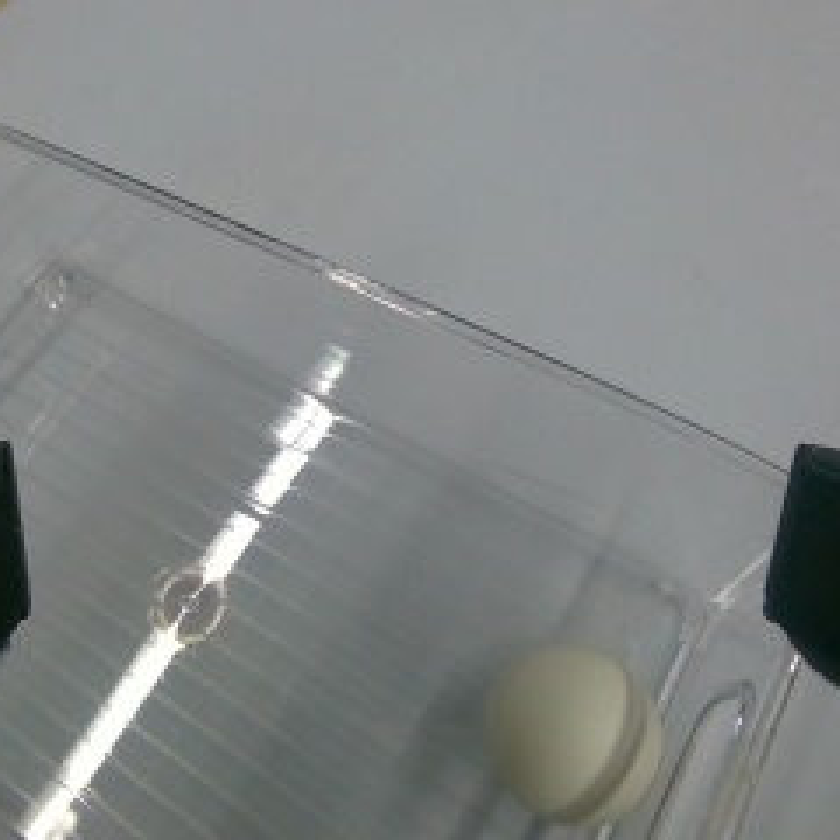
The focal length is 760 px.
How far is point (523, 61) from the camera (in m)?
0.304
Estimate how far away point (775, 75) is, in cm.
28.5
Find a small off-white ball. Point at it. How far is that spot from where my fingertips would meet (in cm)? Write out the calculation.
Where the fingertips would meet: pixel (398, 463), depth ≈ 11.2 cm
Small off-white ball: pixel (572, 733), depth ≈ 16.7 cm
Forward = object depth − fingertip depth = 16.7 − 11.2 = 5.5 cm
Right of the fingertips ≈ 4.4 cm
Down from the fingertips ≈ 6.3 cm
Distance = √(forward² + right² + down²) = √(5.5² + 4.4² + 6.3²) = 9.4 cm
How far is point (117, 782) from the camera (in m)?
0.208
